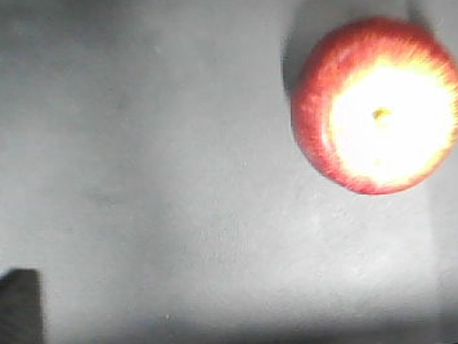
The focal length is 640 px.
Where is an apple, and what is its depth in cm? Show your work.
Pixel: (377, 98)
Edge pixels: (337, 182), (420, 27)
Apparent size = √((420 − 337)² + (182 − 27)²) = 176 px
True size ≈ 7.3 cm
Distance = focal length × true size / apparent size = 640 × 7.3 / 176 = 26.5 cm
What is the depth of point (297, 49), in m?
0.316
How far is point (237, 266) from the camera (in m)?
0.349
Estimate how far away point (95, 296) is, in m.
0.360
